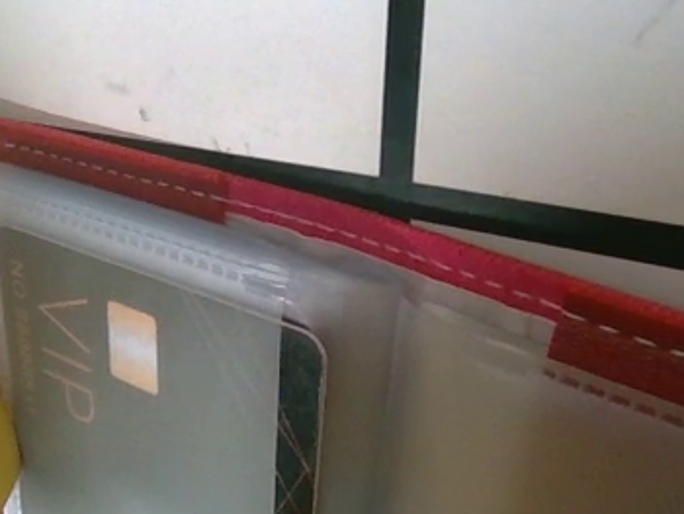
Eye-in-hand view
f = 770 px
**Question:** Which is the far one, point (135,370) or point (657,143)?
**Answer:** point (135,370)

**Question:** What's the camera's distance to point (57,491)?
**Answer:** about 11.8 cm

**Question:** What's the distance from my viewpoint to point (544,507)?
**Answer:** about 7.8 cm

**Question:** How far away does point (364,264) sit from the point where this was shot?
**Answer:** about 8.2 cm

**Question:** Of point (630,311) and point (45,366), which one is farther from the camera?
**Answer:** point (45,366)

